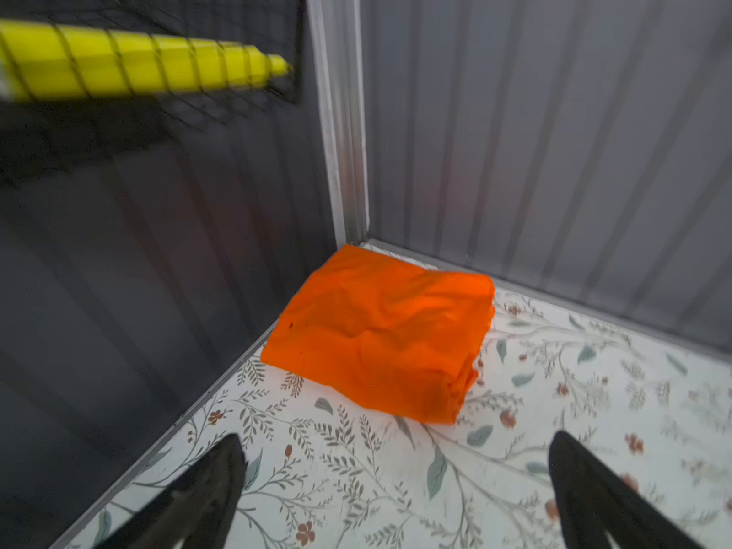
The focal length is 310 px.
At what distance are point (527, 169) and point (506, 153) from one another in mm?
31

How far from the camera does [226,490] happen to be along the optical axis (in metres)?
0.09

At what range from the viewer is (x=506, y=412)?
300mm

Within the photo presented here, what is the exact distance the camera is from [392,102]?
0.42m

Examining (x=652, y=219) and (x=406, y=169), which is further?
(x=406, y=169)

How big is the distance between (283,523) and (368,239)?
0.41 m

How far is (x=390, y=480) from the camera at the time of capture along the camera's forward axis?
0.27m

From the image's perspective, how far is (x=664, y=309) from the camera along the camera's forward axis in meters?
0.36

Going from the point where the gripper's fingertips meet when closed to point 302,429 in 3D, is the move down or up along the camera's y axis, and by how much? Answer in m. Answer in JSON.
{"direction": "down", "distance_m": 0.089}

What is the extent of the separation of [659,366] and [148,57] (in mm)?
490

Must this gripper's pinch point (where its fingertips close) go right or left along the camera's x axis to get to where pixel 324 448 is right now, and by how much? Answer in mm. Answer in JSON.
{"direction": "left", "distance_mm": 45}

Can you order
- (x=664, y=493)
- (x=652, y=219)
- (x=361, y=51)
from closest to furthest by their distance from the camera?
(x=664, y=493) < (x=652, y=219) < (x=361, y=51)

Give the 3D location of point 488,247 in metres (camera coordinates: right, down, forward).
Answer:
(0.188, -0.039, 0.454)

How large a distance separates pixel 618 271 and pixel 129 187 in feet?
1.74

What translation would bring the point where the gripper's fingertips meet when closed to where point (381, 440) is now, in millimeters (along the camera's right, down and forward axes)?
(7, 96, 198)

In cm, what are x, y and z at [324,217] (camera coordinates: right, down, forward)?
(-6.4, -8.7, 50.8)

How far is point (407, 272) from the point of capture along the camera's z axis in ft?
1.41

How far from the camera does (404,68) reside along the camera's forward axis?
1.262 ft

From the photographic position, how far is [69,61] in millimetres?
100

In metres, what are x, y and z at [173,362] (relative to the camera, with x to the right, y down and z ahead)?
(-0.201, 0.086, 0.346)

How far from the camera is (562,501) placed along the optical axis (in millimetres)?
82

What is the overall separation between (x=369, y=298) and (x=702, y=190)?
14.69 inches

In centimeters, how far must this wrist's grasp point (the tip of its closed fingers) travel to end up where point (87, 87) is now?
14.4

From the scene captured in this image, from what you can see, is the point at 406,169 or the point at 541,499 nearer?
the point at 541,499

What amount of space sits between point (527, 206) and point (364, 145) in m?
0.25

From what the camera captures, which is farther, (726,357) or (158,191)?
(726,357)

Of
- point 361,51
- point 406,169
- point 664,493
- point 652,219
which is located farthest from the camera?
point 406,169
